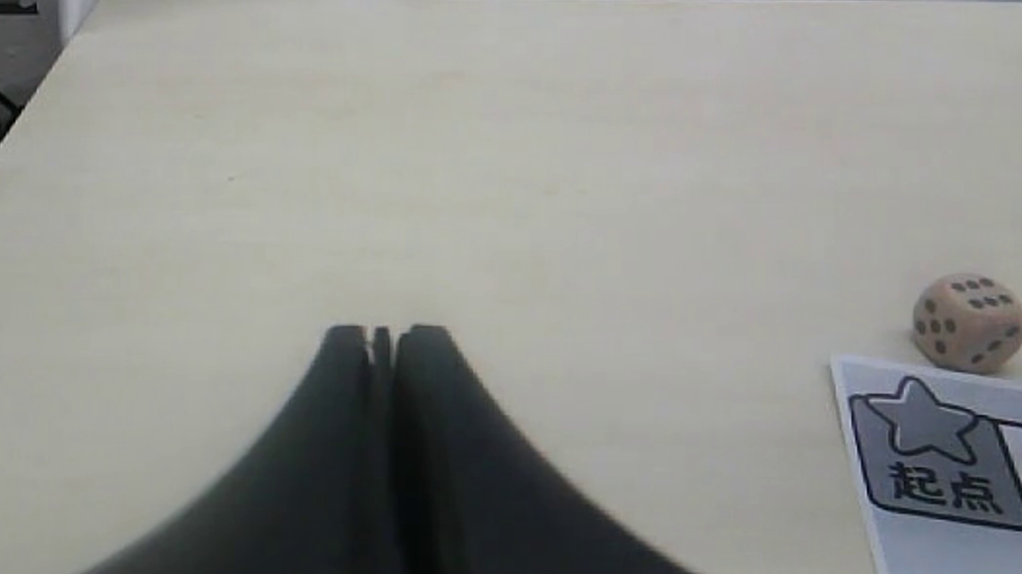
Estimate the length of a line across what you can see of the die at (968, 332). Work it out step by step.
True size: about 3.7 cm
Opposite edges: (968, 274), (968, 371)
Apparent size = 371 - 274 = 97 px
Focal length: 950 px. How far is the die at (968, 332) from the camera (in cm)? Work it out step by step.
Depth = focal length * true size / apparent size = 950 * 3.7 / 97 = 36.2 cm
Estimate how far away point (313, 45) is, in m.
0.625
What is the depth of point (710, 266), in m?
0.432
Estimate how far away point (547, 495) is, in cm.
7.9
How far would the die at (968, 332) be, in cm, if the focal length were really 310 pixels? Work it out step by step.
Depth = focal length * true size / apparent size = 310 * 3.7 / 97 = 11.8 cm
